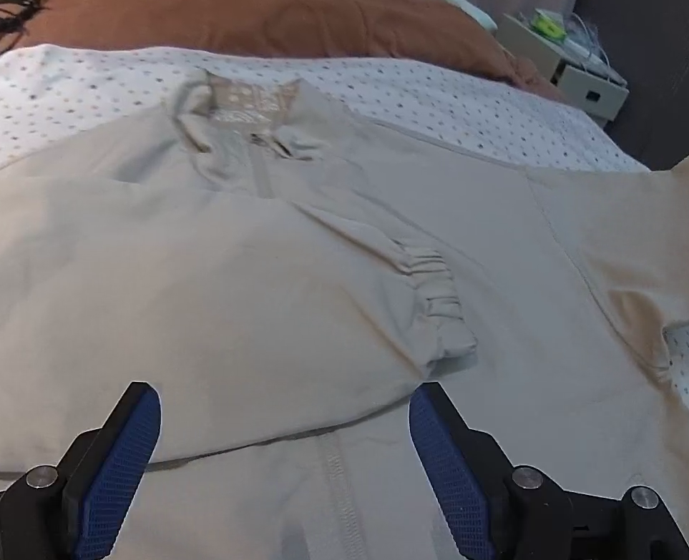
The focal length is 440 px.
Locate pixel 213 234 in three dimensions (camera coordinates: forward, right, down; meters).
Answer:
(0.336, -0.103, -0.036)

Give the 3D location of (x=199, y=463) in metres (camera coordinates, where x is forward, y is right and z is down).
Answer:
(0.225, -0.079, 0.104)

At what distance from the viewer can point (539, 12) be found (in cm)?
129.4

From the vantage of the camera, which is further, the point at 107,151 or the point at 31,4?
the point at 31,4

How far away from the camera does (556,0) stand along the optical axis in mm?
1380

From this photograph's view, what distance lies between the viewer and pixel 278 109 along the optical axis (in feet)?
1.564

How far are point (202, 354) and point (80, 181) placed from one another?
20.6 centimetres

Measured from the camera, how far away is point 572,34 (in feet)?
4.407

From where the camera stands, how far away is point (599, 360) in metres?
0.351

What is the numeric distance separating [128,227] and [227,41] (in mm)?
366

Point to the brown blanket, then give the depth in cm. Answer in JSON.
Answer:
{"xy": [250, 19], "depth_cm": 54.1}

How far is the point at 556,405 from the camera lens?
1.014 feet

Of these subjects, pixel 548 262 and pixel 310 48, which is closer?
pixel 548 262

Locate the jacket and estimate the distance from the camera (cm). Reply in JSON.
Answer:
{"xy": [207, 291], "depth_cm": 30.2}

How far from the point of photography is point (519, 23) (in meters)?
1.331

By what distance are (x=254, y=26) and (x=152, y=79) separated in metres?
0.175

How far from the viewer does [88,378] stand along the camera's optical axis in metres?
0.236

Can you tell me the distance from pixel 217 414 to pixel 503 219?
13.75 inches

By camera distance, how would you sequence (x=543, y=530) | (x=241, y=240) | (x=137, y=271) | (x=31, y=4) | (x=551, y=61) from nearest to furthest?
(x=543, y=530)
(x=137, y=271)
(x=241, y=240)
(x=31, y=4)
(x=551, y=61)
